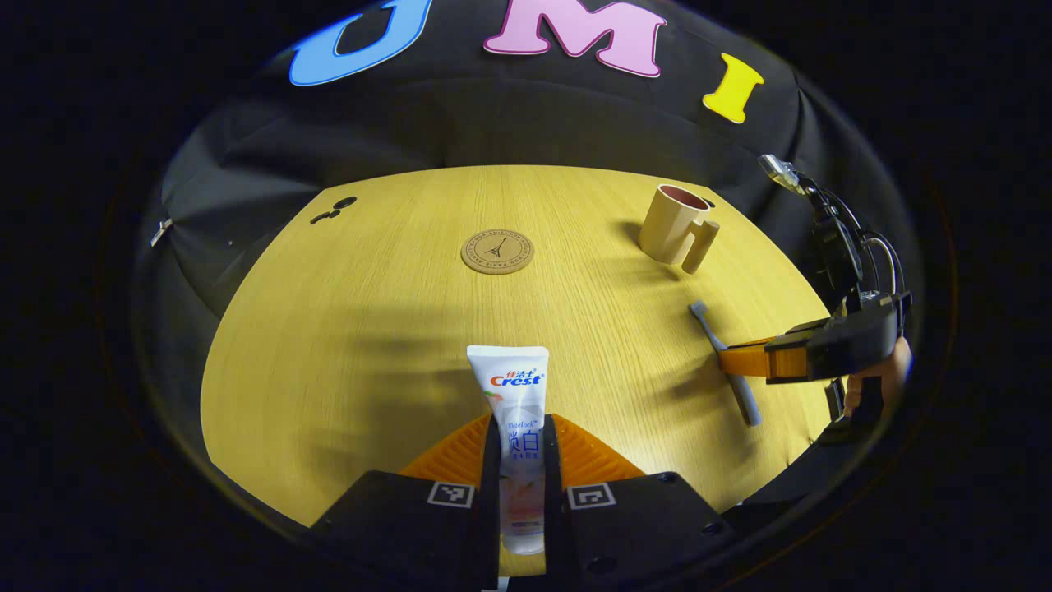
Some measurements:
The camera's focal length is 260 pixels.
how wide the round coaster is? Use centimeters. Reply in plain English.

roughly 9.2 cm

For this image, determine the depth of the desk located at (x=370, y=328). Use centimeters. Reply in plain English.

That's 23.3 cm.

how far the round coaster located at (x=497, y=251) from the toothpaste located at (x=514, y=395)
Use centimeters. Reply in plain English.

I'd say 23.7 cm.

